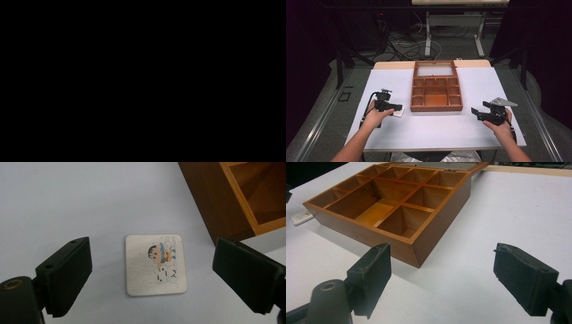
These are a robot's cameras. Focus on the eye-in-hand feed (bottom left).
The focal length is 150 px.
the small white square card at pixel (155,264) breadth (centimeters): 5.7
